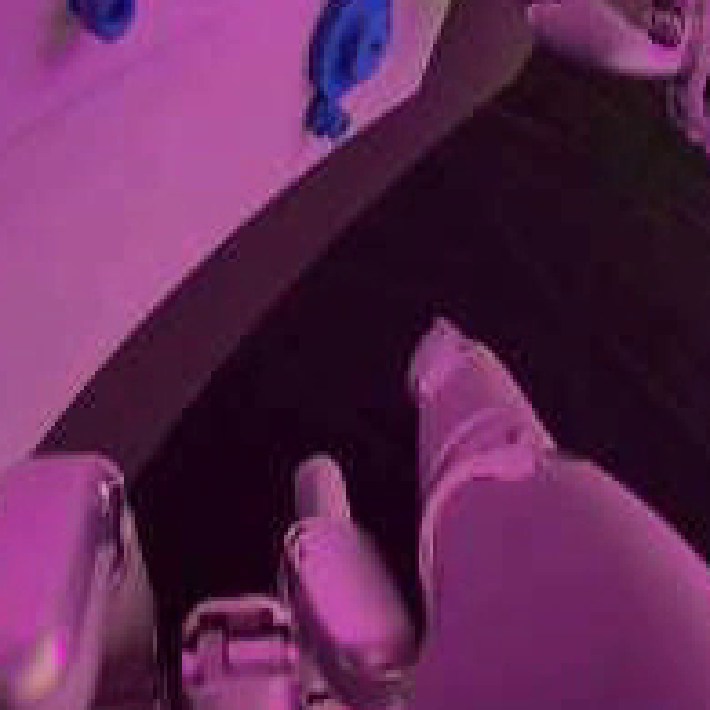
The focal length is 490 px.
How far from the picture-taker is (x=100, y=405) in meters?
0.25

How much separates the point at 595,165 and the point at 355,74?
4.306ft

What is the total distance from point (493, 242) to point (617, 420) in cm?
39.9

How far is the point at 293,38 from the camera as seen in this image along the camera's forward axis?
0.23m

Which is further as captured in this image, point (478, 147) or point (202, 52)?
point (478, 147)

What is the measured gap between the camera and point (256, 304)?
0.39 metres

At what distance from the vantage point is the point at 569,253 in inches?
43.32

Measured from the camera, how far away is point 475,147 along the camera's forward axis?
1197mm

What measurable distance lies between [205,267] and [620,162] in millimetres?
1503

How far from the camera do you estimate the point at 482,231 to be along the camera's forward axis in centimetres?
105.1

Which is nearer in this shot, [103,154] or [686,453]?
[103,154]

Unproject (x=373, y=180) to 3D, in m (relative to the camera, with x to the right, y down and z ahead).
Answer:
(0.014, -0.135, 0.481)

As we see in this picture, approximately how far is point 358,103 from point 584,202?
1076 mm

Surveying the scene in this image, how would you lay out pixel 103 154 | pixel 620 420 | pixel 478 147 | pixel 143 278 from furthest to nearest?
pixel 478 147
pixel 620 420
pixel 143 278
pixel 103 154

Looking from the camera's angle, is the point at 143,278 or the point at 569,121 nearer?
the point at 143,278

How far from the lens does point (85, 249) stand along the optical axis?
18.4 cm

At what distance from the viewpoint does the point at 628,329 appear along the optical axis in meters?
1.03

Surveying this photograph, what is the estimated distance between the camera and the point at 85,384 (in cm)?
22.6

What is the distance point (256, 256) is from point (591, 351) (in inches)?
32.78

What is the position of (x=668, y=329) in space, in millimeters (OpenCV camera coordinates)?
(764, -94, 1084)

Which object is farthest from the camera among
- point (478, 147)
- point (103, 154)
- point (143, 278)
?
point (478, 147)

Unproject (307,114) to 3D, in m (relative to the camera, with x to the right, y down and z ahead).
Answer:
(-0.030, -0.112, 0.287)

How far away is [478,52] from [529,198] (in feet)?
2.28
